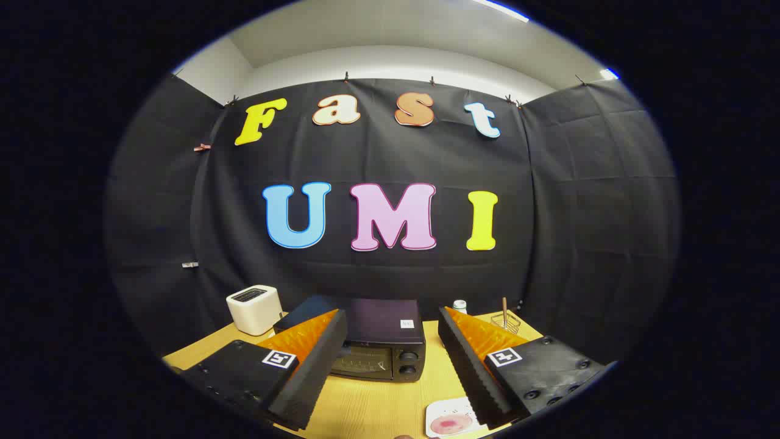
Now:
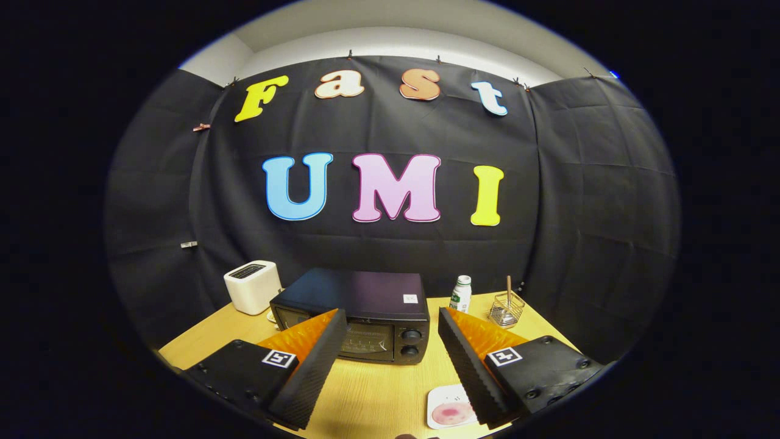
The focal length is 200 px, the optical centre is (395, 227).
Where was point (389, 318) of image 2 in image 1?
[387, 342]
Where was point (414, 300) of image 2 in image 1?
[411, 325]
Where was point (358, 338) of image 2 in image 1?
[357, 359]
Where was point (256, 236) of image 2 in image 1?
[257, 262]
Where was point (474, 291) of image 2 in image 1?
[472, 313]
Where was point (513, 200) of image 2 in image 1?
[508, 223]
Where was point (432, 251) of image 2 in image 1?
[429, 277]
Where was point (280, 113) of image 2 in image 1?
[279, 139]
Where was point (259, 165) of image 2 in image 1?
[260, 192]
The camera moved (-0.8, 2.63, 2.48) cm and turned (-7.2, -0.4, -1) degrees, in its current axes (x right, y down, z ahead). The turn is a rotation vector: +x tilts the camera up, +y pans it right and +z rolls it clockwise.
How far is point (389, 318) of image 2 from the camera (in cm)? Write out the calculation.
In image 1: (387, 342)
Lens distortion: too large to triangulate
Estimated depth: about 32.2 cm
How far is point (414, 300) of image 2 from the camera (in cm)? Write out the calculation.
In image 1: (411, 325)
Lens distortion: too large to triangulate
Estimated depth: about 38.9 cm
